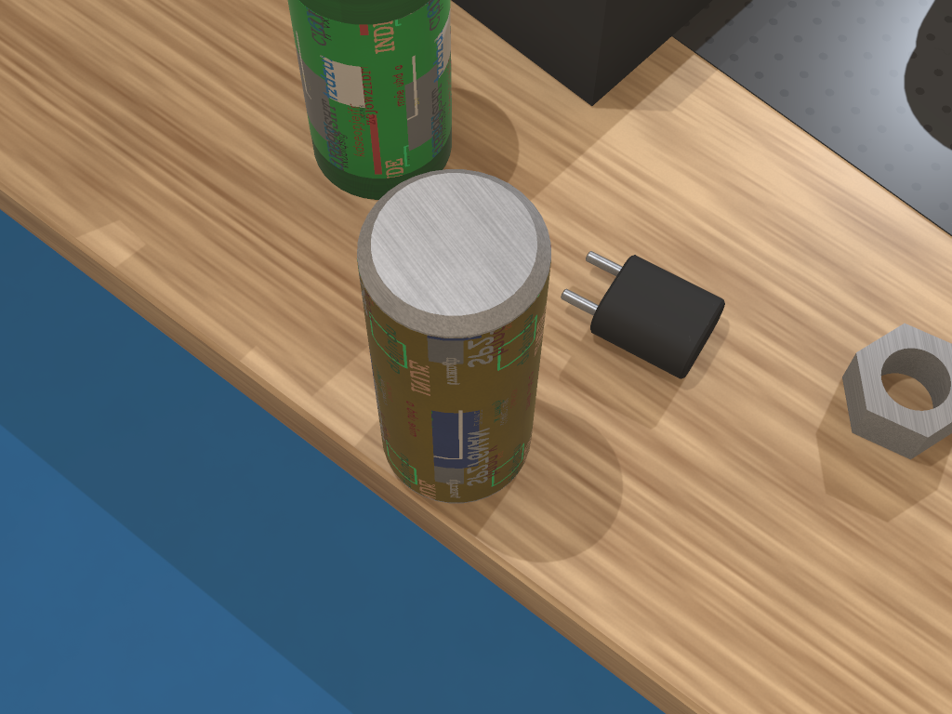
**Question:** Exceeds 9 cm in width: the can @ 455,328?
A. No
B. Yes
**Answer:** A

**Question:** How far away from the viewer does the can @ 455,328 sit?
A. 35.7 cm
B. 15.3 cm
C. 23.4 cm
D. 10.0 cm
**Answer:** A

